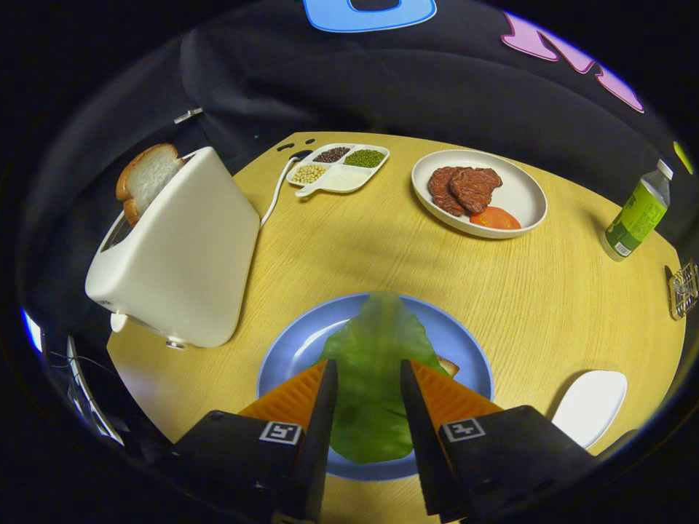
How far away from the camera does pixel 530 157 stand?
1.194 feet

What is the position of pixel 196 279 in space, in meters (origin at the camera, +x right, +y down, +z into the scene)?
(-0.154, 0.018, 0.204)

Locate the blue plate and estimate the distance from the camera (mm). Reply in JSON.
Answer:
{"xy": [470, 348], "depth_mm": 175}

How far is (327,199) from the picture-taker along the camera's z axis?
0.365 metres

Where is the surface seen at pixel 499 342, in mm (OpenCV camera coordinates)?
(146, 91, 190)

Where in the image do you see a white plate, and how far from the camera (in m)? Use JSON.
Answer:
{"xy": [528, 192], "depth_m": 0.282}

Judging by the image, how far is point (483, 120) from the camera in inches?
14.04

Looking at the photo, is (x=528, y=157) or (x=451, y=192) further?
(x=528, y=157)

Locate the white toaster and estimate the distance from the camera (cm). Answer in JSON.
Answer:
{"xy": [178, 247], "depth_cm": 18.1}

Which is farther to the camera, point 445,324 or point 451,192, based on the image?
point 451,192

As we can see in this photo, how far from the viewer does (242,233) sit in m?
0.291

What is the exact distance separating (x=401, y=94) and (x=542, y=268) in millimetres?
486

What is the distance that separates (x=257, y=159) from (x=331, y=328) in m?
0.538

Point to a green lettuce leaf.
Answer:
(372, 342)

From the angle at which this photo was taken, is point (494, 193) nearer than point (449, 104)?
Yes

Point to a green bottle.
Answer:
(637, 214)

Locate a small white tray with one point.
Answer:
[590, 404]

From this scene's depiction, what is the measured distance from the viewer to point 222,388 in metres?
0.215

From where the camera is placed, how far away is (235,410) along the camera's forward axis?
0.646 feet

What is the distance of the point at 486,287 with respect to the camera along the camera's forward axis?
0.747ft

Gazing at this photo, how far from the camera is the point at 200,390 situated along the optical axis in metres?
0.216

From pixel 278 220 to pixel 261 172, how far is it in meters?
0.219

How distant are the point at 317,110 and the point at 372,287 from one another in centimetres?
58.8
